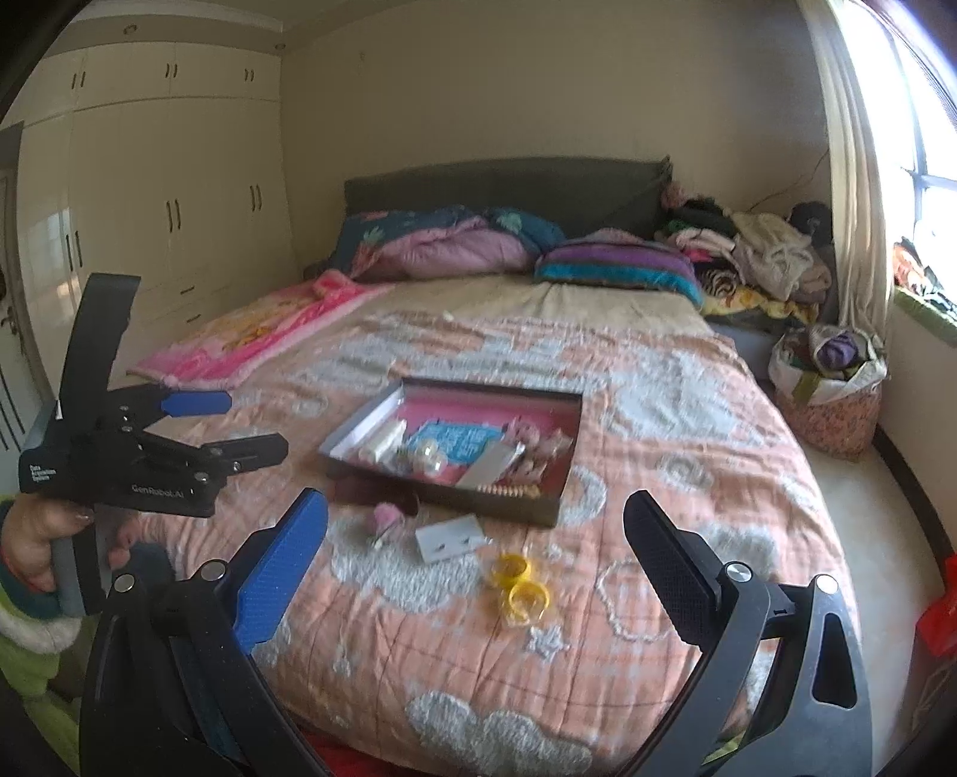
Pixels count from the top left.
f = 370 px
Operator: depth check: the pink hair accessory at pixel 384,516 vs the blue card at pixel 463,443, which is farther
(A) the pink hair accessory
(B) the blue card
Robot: B
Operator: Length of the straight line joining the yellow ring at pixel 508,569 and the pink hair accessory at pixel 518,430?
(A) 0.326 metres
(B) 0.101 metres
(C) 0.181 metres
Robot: C
